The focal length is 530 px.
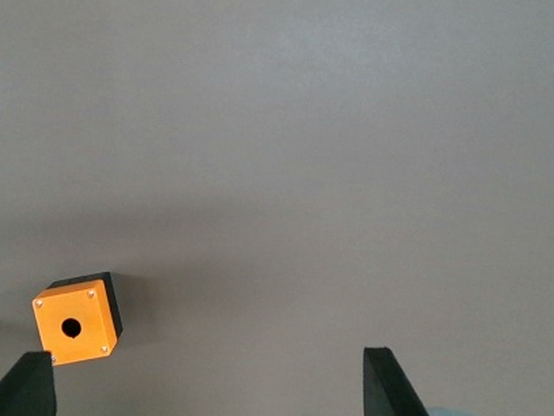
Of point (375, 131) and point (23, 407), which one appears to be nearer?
point (23, 407)

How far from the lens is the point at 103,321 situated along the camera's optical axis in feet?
1.871

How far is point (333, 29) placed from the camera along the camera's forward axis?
58.5 cm

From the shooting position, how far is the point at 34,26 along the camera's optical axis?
56.6 cm

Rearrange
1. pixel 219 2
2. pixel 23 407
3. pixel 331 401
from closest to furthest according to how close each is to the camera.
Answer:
pixel 23 407, pixel 219 2, pixel 331 401

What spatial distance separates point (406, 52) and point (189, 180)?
289 millimetres

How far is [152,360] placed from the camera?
2.118 feet

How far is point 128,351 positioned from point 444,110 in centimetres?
47.1

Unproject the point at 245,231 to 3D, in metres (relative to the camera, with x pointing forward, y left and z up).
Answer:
(0.623, 0.038, -0.027)

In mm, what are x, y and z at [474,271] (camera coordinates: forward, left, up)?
(646, -234, -74)

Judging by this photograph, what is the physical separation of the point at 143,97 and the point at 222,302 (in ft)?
0.850

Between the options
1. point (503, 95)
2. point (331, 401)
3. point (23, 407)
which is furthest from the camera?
point (331, 401)

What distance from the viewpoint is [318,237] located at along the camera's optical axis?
24.75 inches

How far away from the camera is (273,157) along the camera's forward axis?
0.608 meters

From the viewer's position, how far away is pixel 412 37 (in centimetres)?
59.2

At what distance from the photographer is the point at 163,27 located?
1.885 feet

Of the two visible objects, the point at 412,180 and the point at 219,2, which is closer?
the point at 219,2

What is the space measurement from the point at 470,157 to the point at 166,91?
0.360 m

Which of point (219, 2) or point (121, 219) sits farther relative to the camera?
point (121, 219)

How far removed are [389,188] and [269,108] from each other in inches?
6.60

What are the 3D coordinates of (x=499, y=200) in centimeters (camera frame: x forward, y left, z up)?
(63.2, -25.9, 1.0)

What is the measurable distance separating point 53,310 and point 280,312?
0.258 m

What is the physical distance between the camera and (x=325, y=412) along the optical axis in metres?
0.670
